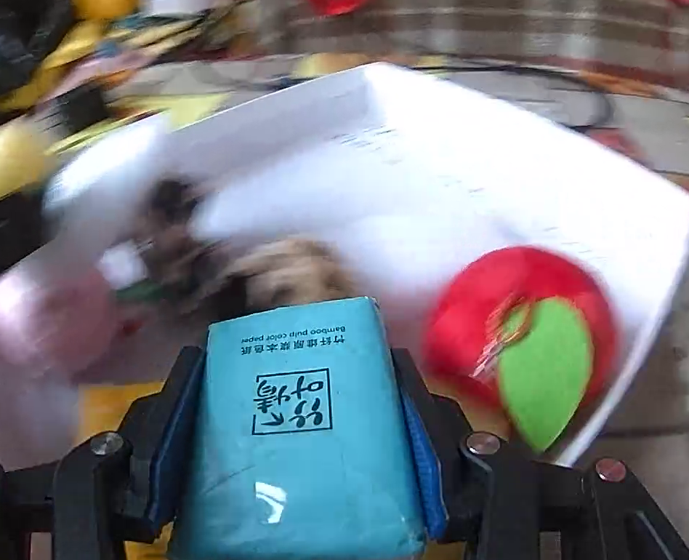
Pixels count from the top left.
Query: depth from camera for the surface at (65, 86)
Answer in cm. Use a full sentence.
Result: The scene depth at the surface at (65, 86) is 71.6 centimeters.
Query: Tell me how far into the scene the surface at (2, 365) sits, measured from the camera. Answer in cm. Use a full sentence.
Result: From the viewpoint of this photo, the surface at (2, 365) is 15.2 centimeters away.
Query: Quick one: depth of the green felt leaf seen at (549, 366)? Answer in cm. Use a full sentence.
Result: Judging by eye, the green felt leaf seen at (549, 366) is 12.1 centimeters from the camera.
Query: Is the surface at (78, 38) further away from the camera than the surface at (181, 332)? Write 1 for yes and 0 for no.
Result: 1
